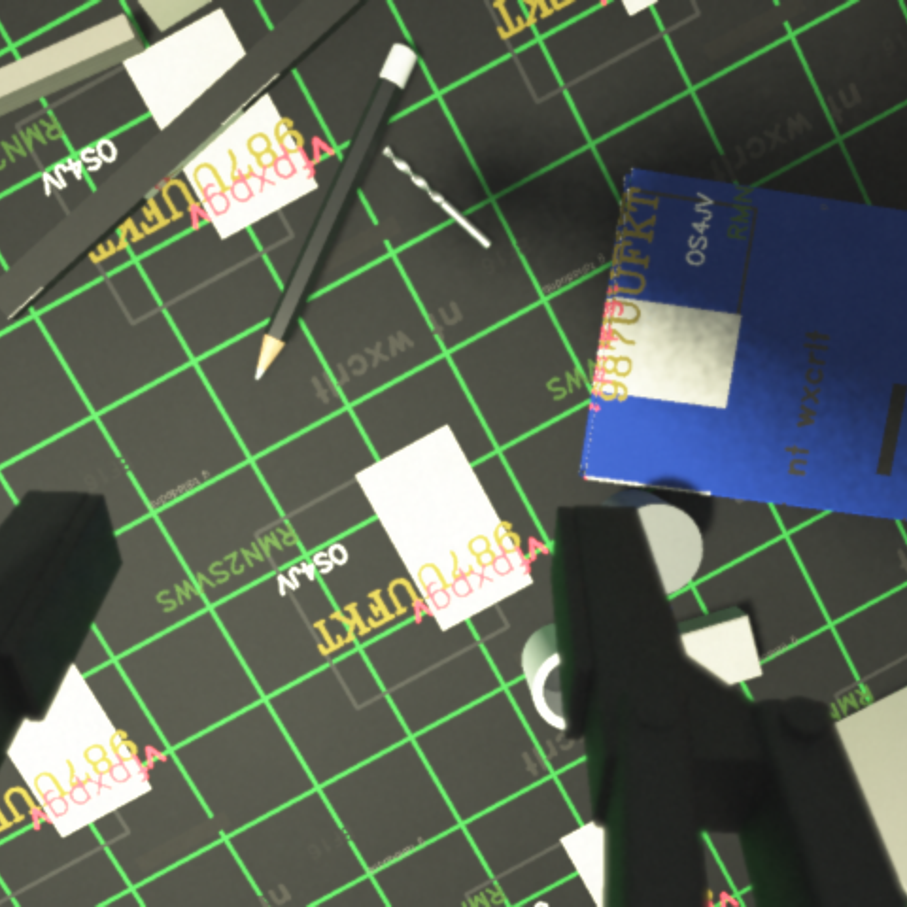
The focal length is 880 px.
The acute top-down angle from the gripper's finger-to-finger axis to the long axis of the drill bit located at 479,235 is 40°.
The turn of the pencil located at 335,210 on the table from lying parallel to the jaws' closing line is 66°.
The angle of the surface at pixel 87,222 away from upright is 90°.
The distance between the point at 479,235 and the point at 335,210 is 2.2in.
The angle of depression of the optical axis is 83°.
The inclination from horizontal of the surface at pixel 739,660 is 0°.
